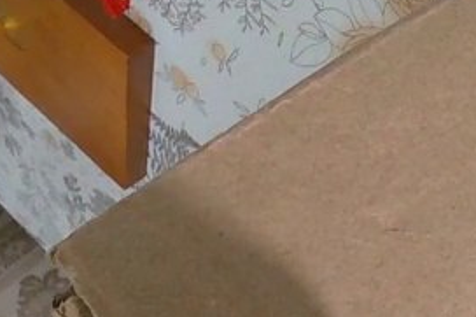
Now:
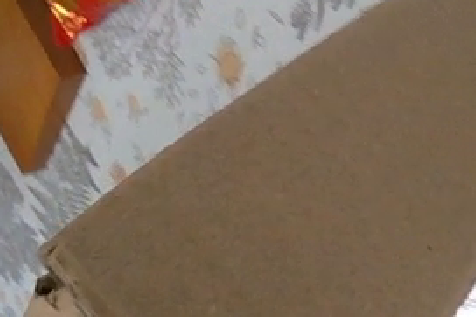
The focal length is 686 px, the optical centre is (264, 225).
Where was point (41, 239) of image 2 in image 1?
hidden
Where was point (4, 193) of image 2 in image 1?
hidden
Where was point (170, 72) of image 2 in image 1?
out of view
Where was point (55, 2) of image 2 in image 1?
out of view
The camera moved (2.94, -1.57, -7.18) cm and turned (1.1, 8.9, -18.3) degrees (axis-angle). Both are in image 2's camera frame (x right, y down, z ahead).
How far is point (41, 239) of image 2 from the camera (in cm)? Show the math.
Same point in image 1: hidden, so can't triangulate
Depth ≈ 55.1 cm
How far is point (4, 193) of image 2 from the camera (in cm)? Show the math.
Same point in image 1: hidden, so can't triangulate
Depth ≈ 57.8 cm
